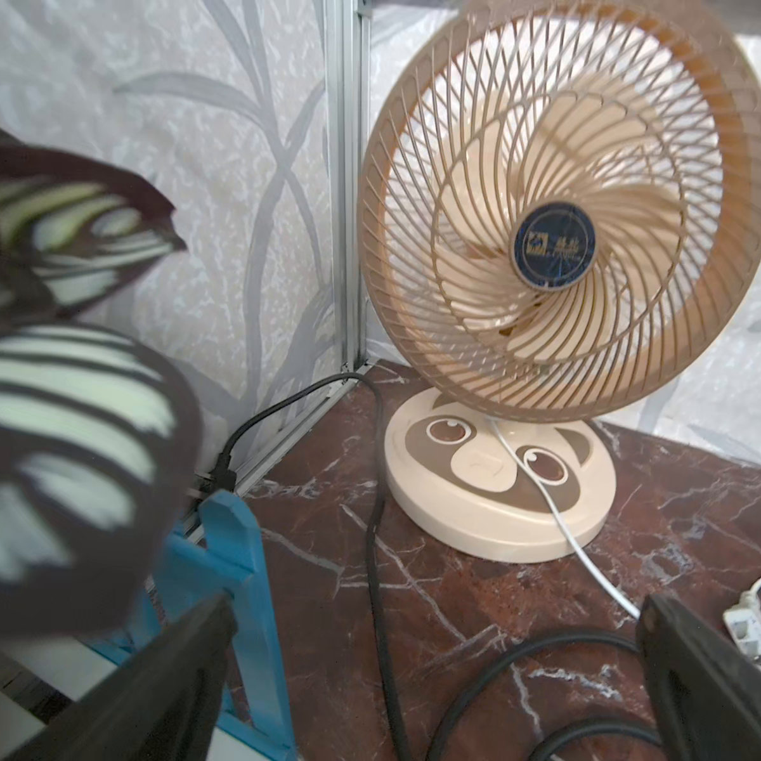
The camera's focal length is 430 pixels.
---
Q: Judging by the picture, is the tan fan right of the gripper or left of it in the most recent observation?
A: Right
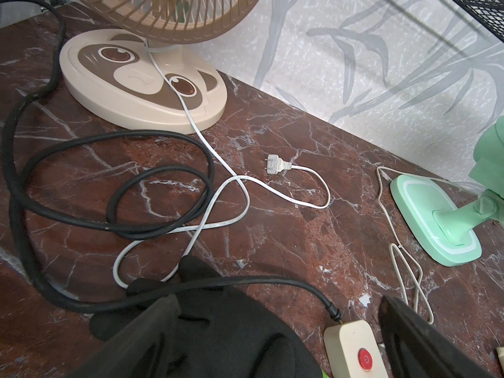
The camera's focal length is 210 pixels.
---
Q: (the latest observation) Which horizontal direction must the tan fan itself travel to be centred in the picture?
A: Right
